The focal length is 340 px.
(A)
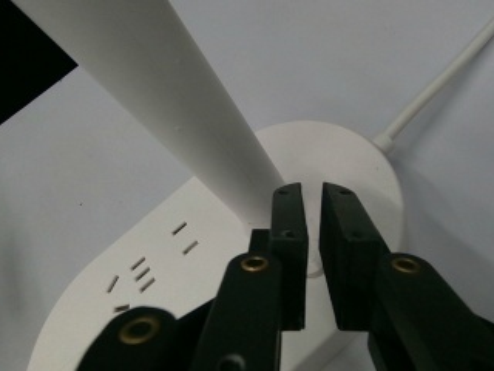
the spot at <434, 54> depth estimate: 18.6 cm.
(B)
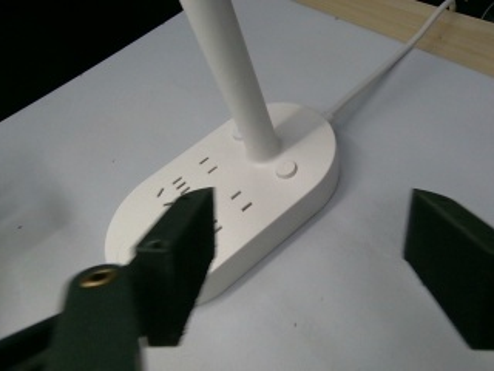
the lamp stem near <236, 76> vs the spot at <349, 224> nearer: The lamp stem near <236, 76>.
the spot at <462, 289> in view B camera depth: 7.2 cm.
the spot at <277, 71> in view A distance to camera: 23.7 cm.
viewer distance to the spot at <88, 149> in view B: 35.6 cm.
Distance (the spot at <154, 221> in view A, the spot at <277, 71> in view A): 13.7 cm.
